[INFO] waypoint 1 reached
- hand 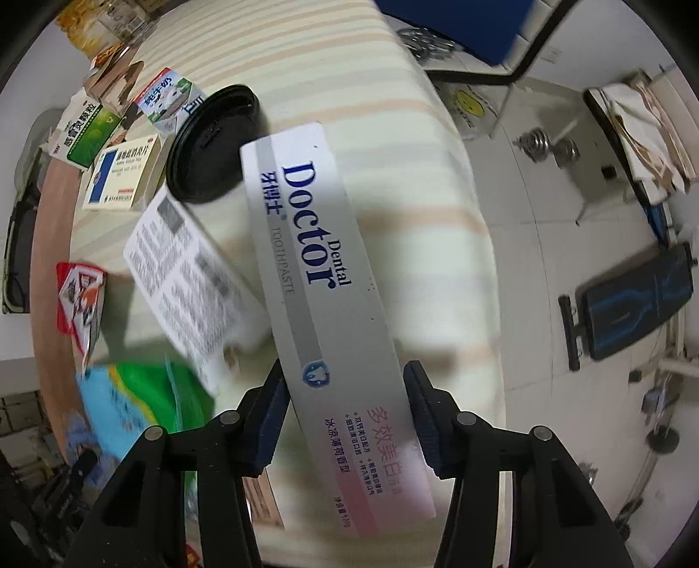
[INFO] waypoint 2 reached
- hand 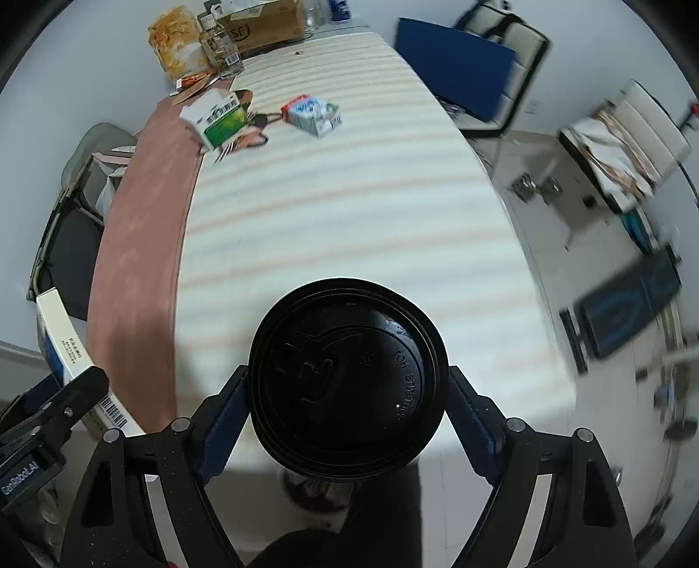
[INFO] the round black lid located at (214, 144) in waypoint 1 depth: 160 mm
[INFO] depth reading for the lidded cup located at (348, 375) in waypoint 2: 105 mm
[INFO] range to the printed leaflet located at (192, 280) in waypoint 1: 163 mm
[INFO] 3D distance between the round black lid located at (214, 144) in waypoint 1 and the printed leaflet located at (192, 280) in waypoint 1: 102 mm
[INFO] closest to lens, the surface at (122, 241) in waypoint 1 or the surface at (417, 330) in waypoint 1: the surface at (417, 330) in waypoint 1
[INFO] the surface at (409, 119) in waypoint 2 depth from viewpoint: 341 mm
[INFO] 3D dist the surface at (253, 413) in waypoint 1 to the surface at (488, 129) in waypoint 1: 1170 mm
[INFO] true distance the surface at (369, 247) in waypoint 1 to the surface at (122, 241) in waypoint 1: 216 mm
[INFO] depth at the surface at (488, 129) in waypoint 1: 808 mm
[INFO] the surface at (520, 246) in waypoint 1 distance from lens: 831 mm
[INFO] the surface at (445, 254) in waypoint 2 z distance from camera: 270 mm
